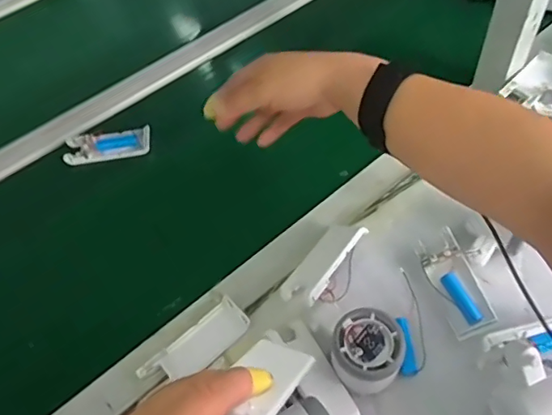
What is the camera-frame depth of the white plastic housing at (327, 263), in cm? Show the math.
Edges: (348, 226), (288, 301)
True size across the line of sight ≈ 9.2 cm
Apparent size = √((348 − 288)² + (301 − 226)²) = 96 px
Focal length ≈ 500 px
Distance = focal length × true size ÷ apparent size = 500 × 9.2 ÷ 96 = 47.9 cm
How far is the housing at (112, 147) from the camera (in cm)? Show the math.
Edges: (62, 156), (149, 141)
True size across the line of sight ≈ 11.2 cm
Apparent size = √((149 − 62)² + (156 − 141)²) = 88 px
Distance = focal length × true size ÷ apparent size = 500 × 11.2 ÷ 88 = 63.6 cm
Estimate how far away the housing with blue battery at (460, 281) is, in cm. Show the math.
Edges: (419, 240), (469, 336)
True size across the line of sight ≈ 10.1 cm
Apparent size = √((469 − 419)² + (336 − 240)²) = 108 px
Distance = focal length × true size ÷ apparent size = 500 × 10.1 ÷ 108 = 46.8 cm
